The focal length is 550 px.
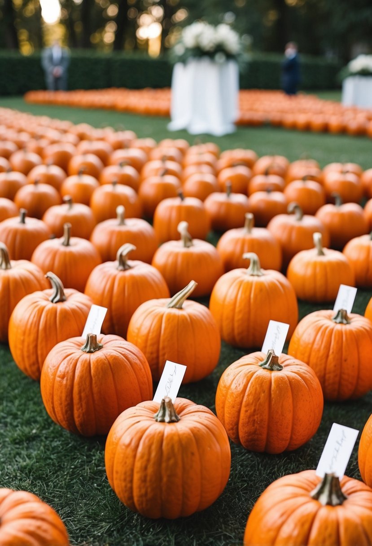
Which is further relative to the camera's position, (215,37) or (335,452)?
(215,37)

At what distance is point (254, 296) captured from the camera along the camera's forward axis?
9.68ft

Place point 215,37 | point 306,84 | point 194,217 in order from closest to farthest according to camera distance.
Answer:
1. point 194,217
2. point 215,37
3. point 306,84

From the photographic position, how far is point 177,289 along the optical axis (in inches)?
141

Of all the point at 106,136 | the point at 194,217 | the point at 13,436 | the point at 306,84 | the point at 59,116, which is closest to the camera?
the point at 13,436

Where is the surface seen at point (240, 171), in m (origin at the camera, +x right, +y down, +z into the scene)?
(0.58, -1.07, 5.78)

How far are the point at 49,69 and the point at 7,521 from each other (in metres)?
20.7

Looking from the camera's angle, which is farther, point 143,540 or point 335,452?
point 143,540

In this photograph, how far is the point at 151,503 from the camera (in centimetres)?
179

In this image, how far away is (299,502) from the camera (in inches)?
58.3

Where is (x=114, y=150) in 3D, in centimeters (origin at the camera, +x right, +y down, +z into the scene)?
(-100, -170, 763)

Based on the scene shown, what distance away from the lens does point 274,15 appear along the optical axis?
39.7 m

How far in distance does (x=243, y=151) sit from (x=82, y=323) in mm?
4952

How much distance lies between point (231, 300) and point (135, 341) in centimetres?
64

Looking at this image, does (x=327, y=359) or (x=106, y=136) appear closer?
(x=327, y=359)

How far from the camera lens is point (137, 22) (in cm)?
4353

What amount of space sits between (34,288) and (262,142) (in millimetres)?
8298

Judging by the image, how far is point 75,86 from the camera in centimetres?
2331

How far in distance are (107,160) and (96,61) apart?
1801 cm

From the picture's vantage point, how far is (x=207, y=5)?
1364 inches

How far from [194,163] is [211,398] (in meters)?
4.00

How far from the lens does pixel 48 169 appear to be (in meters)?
5.70

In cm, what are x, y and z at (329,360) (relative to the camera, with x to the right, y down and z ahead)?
(65, 40, 249)
